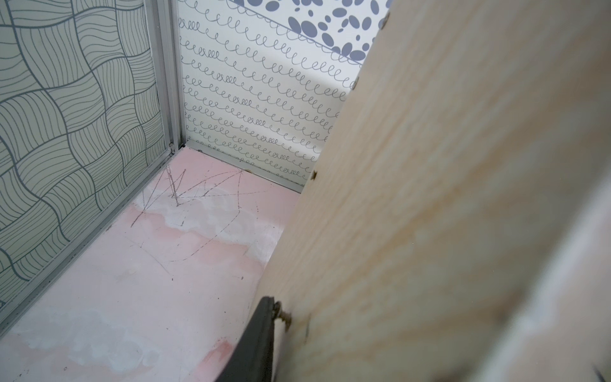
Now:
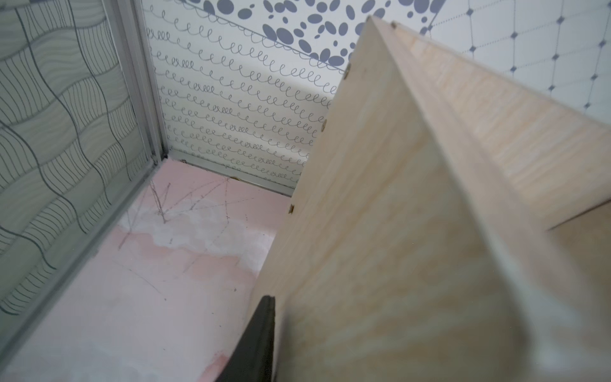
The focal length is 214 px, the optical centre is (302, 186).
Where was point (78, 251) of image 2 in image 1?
[92, 227]
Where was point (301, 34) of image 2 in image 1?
[324, 28]
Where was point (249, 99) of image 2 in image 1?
[269, 91]
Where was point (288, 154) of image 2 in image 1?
[303, 150]
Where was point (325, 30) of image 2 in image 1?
[348, 24]
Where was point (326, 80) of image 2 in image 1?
[346, 74]
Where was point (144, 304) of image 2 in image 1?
[151, 282]
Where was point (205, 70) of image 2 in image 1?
[229, 61]
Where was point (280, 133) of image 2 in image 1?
[297, 128]
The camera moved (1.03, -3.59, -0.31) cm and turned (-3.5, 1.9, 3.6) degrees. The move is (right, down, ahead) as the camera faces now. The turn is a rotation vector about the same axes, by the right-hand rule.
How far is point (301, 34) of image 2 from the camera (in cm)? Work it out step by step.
Same point in image 1: (324, 28)
Lens distortion: small, but non-square pixels can throw off triangulation
Depth by eye ≈ 30.2 cm
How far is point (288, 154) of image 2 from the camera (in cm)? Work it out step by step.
Same point in image 1: (303, 150)
Lens distortion: small
Without the rotation = (303, 150) rotated by (3.5, -1.9, -3.6) degrees = (293, 137)
Disparity in y = 137 - 154 = -17 px
Pixels from centre = 137 - 186 = -49 px
Depth = (focal length * move down - pixels from centre * move ahead) / disparity = (214 * (-3.59) - (-49) * (-0.31)) / (-17) = (-768.26 - 15.19) / (-17) = -783.45 / (-17) = 46.1 cm
